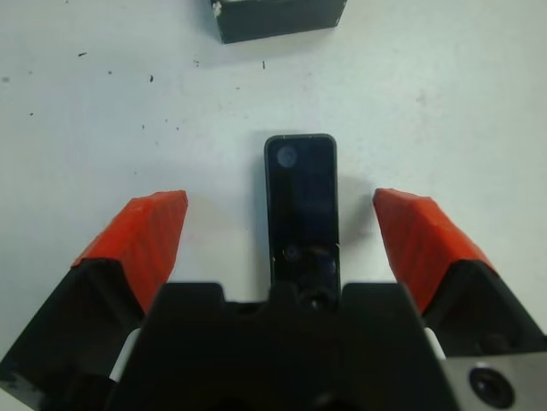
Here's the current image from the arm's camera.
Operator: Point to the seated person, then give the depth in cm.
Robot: This photo doesn't show any seated person.
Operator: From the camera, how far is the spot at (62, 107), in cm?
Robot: Approximately 12.4 cm
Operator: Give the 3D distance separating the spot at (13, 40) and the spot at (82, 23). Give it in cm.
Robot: Approximately 3.4 cm
